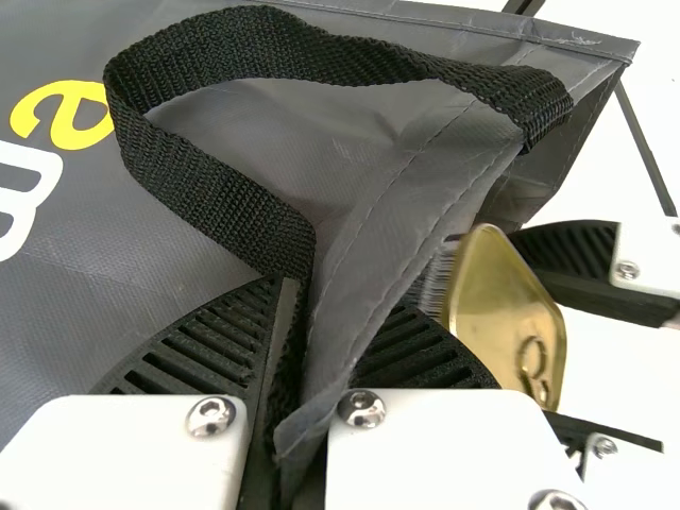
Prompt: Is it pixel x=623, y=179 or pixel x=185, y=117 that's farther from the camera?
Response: Pixel x=623, y=179

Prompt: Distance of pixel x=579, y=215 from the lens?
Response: Approx. 422mm

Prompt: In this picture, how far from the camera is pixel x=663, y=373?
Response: Approx. 378mm

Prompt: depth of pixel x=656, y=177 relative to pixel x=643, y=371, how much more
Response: Approx. 78mm

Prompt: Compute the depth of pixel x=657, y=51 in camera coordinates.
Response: Approx. 524mm

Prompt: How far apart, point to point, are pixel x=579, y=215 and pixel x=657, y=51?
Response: Approx. 287mm

